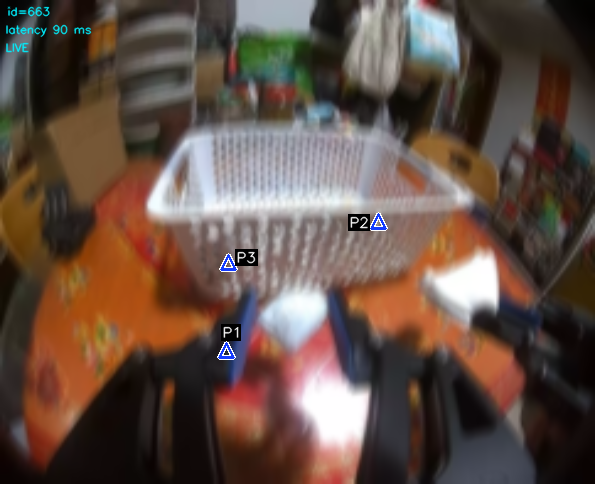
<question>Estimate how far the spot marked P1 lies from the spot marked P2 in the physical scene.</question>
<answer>148 millimetres</answer>
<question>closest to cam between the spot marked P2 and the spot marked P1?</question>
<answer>the spot marked P1</answer>
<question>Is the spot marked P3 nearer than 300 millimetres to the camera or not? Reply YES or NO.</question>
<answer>YES</answer>
